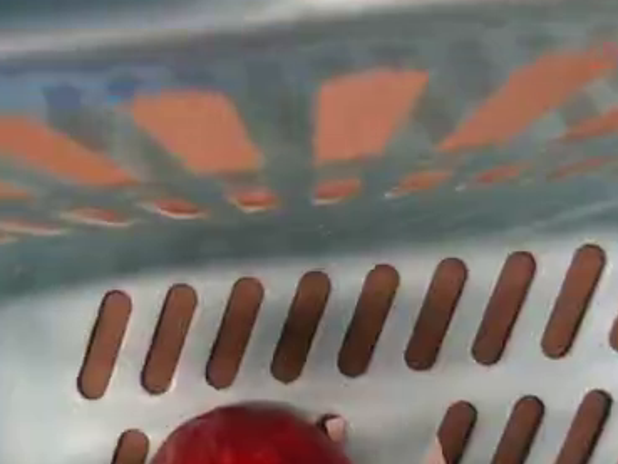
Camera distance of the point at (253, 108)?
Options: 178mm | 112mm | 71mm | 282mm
71mm
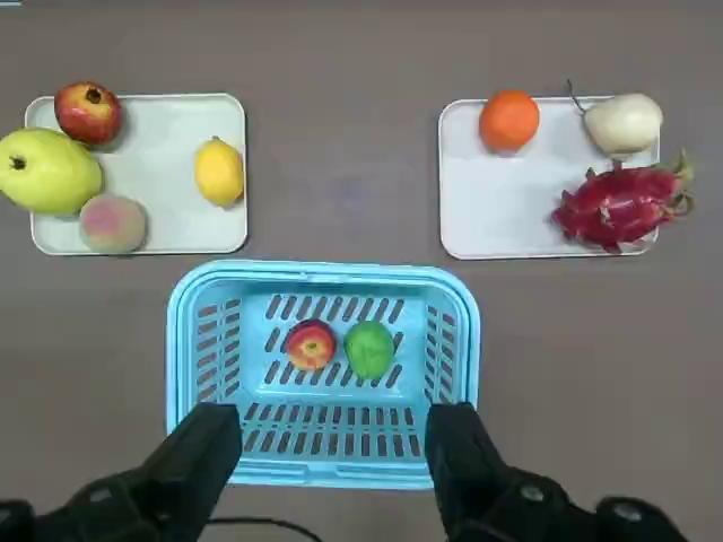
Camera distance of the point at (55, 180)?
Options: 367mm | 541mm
541mm
